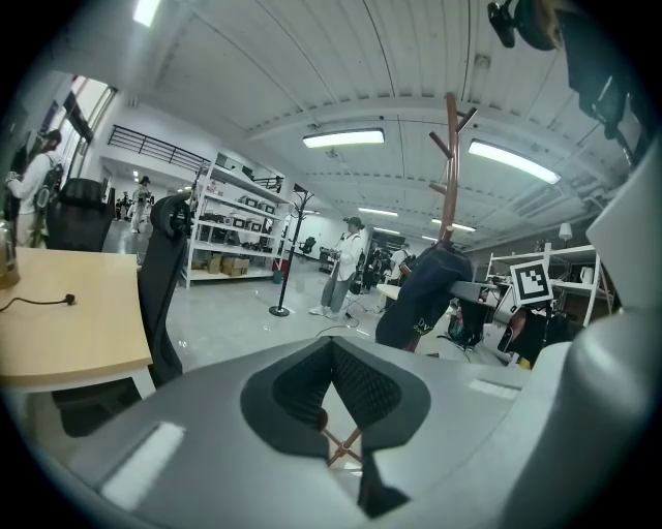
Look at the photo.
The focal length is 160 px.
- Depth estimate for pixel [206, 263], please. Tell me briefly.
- 2.36 m.
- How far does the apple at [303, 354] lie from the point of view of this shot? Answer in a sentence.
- I can't see the apple here.
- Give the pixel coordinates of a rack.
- [452, 156]
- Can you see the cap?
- Yes
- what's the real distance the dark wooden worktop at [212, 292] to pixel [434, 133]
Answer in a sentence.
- I can't spot any dark wooden worktop.
